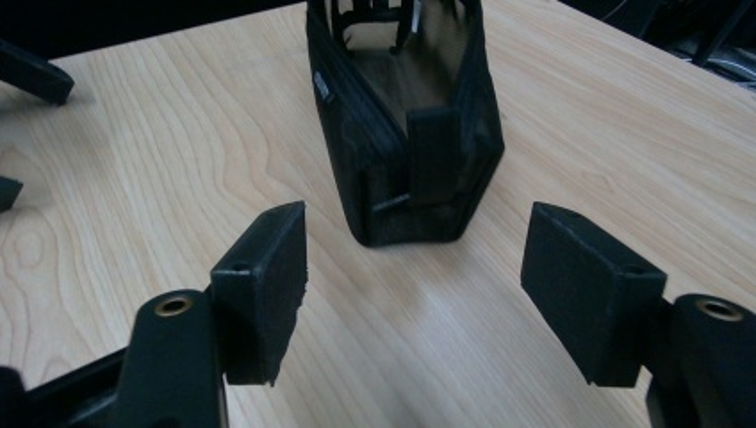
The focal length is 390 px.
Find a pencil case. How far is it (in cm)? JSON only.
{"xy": [423, 59], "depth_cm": 29.5}
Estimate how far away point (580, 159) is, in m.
0.24
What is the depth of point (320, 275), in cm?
18.5
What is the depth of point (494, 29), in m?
0.36
